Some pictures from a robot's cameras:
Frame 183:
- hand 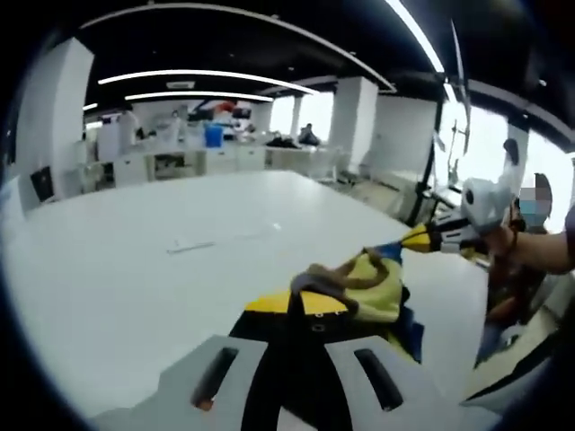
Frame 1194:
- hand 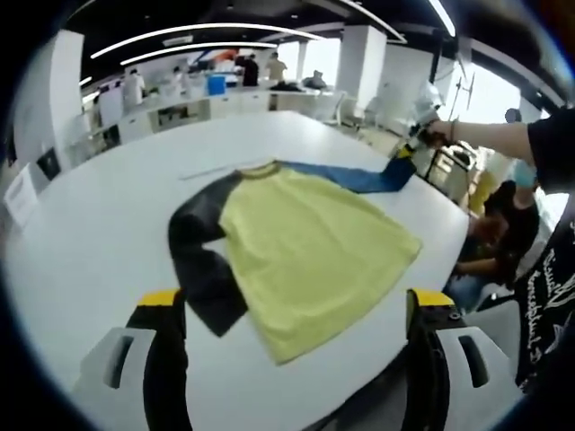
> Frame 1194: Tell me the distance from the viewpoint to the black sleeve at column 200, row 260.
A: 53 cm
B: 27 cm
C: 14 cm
B
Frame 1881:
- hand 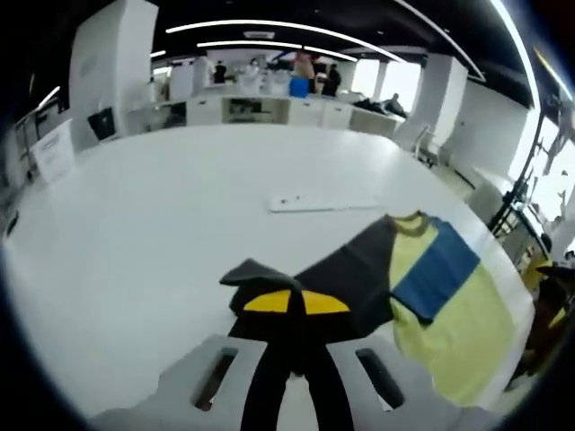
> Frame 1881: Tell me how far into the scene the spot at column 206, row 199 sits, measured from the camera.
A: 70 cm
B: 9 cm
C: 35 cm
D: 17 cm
C
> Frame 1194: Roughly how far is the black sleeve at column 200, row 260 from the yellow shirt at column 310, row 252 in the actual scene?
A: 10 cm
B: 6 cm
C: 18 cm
C
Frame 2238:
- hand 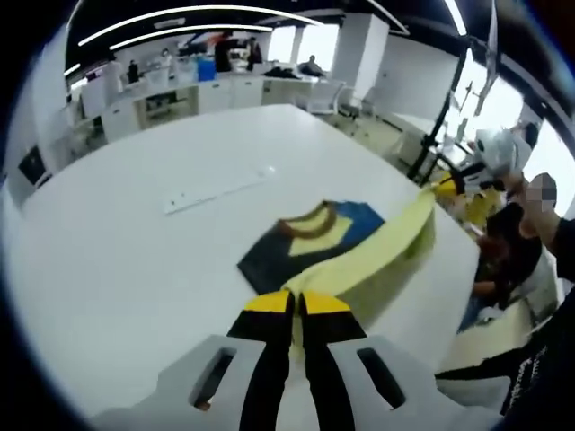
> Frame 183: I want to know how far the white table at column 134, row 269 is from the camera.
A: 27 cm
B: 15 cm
A
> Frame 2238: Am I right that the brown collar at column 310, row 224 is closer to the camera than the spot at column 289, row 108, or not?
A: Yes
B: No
A
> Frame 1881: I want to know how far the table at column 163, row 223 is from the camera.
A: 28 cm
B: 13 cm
A
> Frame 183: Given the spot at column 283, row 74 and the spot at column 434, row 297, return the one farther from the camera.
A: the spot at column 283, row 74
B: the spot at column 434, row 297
A
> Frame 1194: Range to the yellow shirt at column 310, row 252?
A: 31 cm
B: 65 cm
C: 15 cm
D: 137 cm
A
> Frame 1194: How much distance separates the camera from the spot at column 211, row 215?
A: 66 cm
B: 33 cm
B
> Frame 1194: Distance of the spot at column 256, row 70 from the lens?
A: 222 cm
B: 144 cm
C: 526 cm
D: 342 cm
D
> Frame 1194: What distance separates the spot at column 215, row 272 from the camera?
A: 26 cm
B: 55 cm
A
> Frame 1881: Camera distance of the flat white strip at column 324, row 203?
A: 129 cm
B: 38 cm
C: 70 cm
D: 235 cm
B
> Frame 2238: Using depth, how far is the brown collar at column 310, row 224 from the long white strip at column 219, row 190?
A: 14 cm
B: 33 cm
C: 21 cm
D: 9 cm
C
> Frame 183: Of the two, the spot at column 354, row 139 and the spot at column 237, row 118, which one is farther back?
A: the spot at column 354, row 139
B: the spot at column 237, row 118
B
